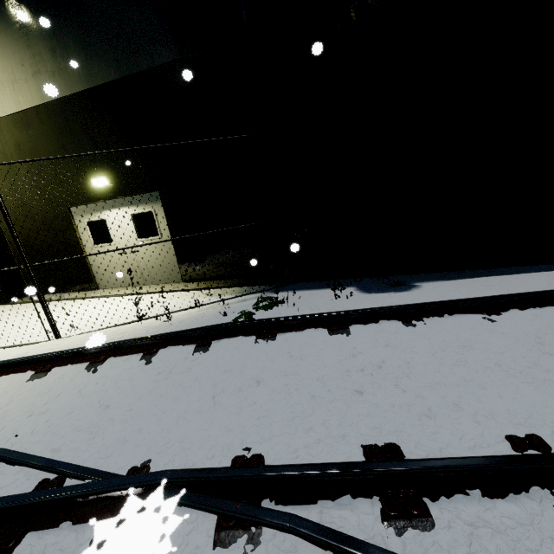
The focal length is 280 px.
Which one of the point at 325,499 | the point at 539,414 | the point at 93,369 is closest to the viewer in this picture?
the point at 325,499

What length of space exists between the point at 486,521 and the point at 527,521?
0.18 m

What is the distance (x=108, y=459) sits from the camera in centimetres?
211

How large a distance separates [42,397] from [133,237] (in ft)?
17.6

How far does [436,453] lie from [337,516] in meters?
0.76

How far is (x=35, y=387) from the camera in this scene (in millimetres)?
3348

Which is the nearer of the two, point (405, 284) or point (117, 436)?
point (117, 436)

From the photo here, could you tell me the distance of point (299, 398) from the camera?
95.3 inches

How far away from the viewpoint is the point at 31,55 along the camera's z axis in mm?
6633

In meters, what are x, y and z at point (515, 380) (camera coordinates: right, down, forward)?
(1.96, 0.85, 2.28)

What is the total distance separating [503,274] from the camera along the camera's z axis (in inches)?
196

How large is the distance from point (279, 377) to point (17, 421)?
2635mm

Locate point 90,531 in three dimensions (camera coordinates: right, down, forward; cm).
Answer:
(-110, 150, 164)

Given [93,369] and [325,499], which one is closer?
[325,499]

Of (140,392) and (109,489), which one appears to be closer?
(109,489)

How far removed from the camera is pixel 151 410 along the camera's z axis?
258cm

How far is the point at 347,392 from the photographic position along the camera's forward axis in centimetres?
241

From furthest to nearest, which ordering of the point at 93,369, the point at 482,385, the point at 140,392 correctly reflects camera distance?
the point at 93,369 > the point at 140,392 > the point at 482,385

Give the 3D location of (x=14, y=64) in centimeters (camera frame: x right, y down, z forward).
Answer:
(-645, -522, 680)

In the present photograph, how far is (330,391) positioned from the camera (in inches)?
97.3

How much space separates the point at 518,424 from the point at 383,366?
103cm

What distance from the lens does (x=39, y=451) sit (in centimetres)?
230

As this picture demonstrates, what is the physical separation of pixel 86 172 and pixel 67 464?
752 centimetres
